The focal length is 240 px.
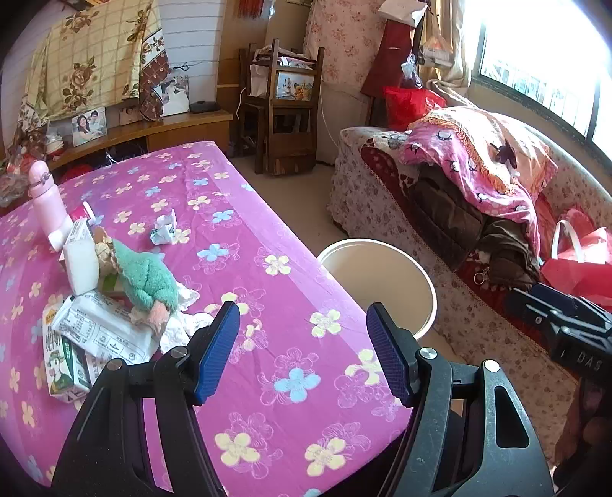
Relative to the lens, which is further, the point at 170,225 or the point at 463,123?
the point at 463,123

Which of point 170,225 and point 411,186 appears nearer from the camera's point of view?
point 170,225

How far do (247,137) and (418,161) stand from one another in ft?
4.372

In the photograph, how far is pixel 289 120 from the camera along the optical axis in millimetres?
1436

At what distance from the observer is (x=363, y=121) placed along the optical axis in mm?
1465

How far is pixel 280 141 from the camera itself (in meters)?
1.323

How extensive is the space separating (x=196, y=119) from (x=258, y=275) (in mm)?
1302

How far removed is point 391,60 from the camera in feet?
3.195

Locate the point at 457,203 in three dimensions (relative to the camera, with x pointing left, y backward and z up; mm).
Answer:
(-457, -582, 137)

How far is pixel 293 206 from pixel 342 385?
43.63 inches

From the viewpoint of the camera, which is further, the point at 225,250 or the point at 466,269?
the point at 466,269

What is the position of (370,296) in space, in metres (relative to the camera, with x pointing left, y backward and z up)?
(-0.181, -0.607, -0.126)

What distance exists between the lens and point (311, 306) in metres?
0.278

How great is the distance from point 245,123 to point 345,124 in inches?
28.51

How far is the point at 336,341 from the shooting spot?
24.6 centimetres

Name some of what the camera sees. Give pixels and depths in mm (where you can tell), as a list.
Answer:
- green plush toy (147, 279): 191 mm
- white carton (81, 260)
- pink flowered table (268, 214): 407 mm
- crumpled tissue (180, 329): 204 mm
- white packet (103, 333)
- crumpled paper (163, 229): 302 mm

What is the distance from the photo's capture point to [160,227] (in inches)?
11.98

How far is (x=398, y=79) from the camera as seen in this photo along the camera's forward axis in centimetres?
96.4
